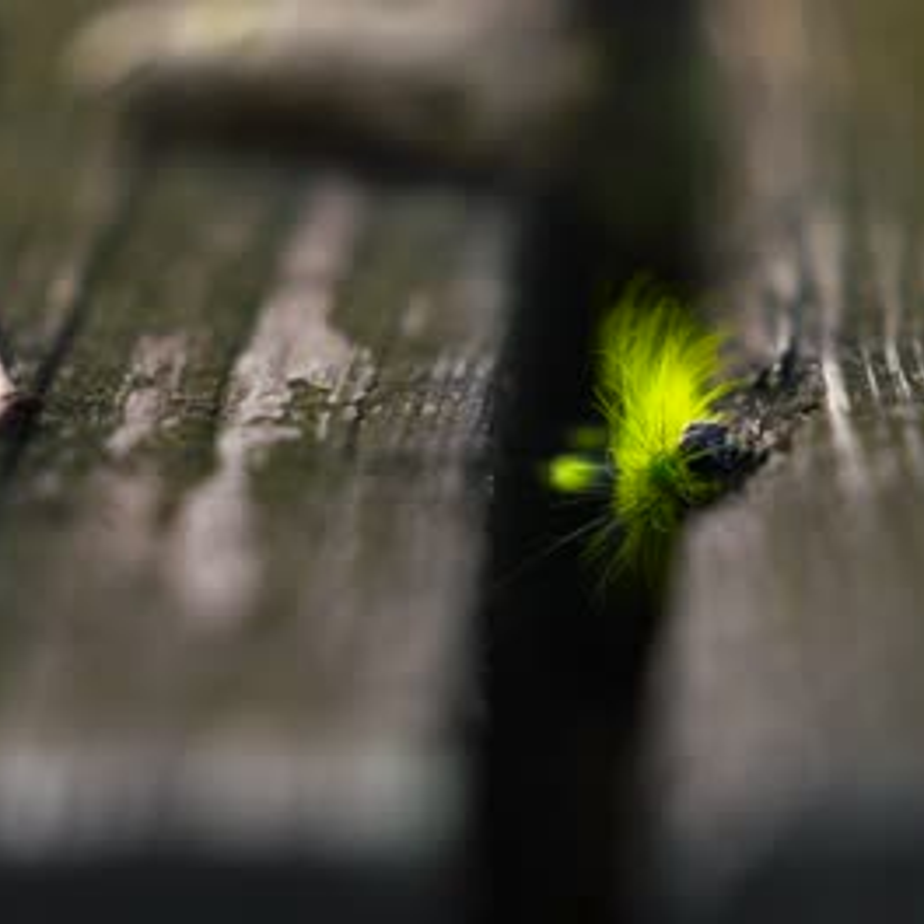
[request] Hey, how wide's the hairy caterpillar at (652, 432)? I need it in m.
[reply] 0.011
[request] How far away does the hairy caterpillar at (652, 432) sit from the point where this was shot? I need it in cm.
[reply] 15.2
